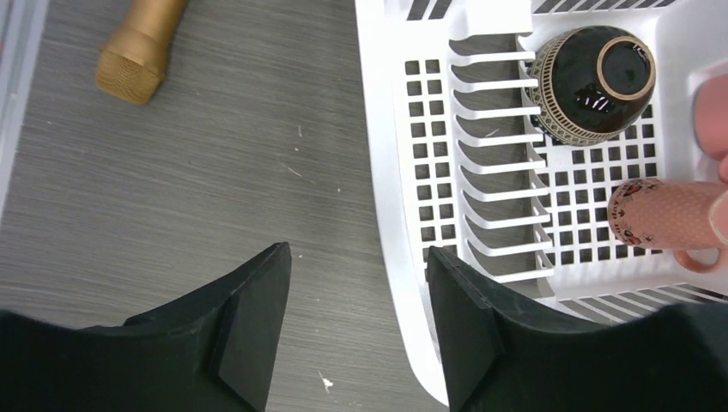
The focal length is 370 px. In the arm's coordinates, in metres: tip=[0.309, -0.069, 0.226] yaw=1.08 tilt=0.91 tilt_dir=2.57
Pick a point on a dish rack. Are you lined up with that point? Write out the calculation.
Dish rack: pixel (605, 281)
Spot straight below the gripper: (336, 232)
Error right in the image ≈ 0.270 m
Error up in the image ≈ -0.049 m
Image right, in the arm's axes = (cos(yaw), sin(yaw)) = (cos(1.08), sin(1.08)) = (0.471, 0.882)
Image up, in the arm's axes = (-sin(yaw), cos(yaw)) = (-0.882, 0.471)
Move = error right × image right + error up × image up = 0.270 × (0.471, 0.882) + (-0.049) × (-0.882, 0.471) = (0.170, 0.215) m
Goal = tip + move = (0.309, -0.069) + (0.170, 0.215) = (0.479, 0.146) m
Distance to move = √(0.170² + 0.215²) = 0.274 m
Lined up (within 0.02 m)? 0.274 ≥ 0.02, so no
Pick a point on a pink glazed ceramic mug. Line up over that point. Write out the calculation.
Pink glazed ceramic mug: pixel (668, 214)
Spot straight below the gripper: (336, 232)
Error right in the image ≈ 0.280 m
Error up in the image ≈ 0.018 m
Image right, in the arm's axes = (cos(yaw), sin(yaw)) = (cos(1.08), sin(1.08)) = (0.471, 0.882)
Image up, in the arm's axes = (-sin(yaw), cos(yaw)) = (-0.882, 0.471)
Move = error right × image right + error up × image up = 0.280 × (0.471, 0.882) + 0.018 × (-0.882, 0.471) = (0.116, 0.255) m
Goal = tip + move = (0.309, -0.069) + (0.116, 0.255) = (0.425, 0.186) m
Distance to move = √(0.116² + 0.255²) = 0.280 m
Lined up already (within 0.02 m)? 0.280 ≥ 0.02, so no
